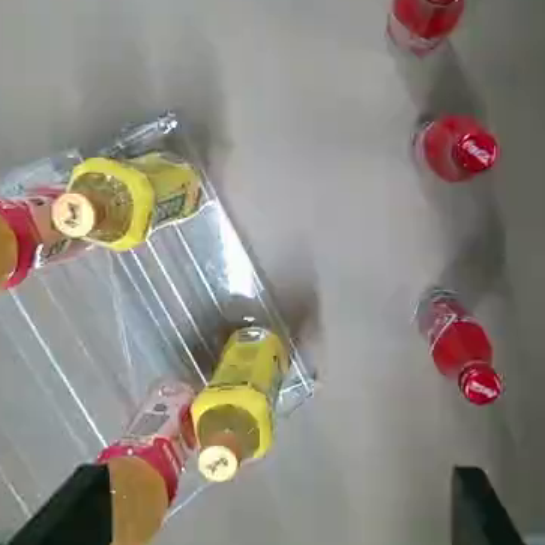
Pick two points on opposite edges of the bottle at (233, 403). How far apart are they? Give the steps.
Physical span ≈ 6.0 cm
Edges: (197, 396), (272, 411)
Span in pixels = √((272 − 197)² + (411 − 396)²) = 76 px
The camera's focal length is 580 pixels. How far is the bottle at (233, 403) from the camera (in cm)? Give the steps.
Depth = focal length × physical span ÷ span in pixels = 580 × 6.0 ÷ 76 = 45.8 cm
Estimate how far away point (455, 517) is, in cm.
13.4
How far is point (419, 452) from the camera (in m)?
0.640
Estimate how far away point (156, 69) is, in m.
0.554
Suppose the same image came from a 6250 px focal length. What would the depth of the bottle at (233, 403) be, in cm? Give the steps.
Depth = focal length × physical span ÷ span in pixels = 6250 × 6.0 ÷ 76 = 493.4 cm
